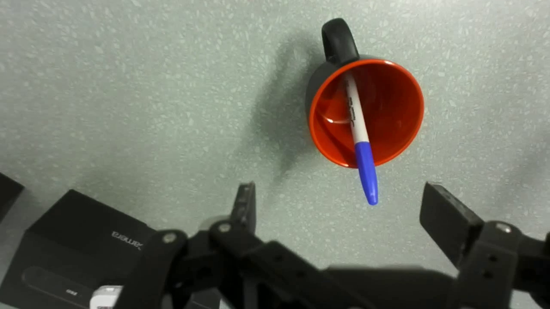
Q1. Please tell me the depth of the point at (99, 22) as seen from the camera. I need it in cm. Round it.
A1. 29

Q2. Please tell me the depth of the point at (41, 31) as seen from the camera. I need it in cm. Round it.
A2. 29

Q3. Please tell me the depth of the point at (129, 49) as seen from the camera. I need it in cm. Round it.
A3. 30

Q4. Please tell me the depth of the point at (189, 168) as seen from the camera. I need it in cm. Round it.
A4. 36

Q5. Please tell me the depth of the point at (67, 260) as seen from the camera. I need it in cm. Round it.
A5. 31

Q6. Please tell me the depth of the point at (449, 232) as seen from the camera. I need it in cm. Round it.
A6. 13

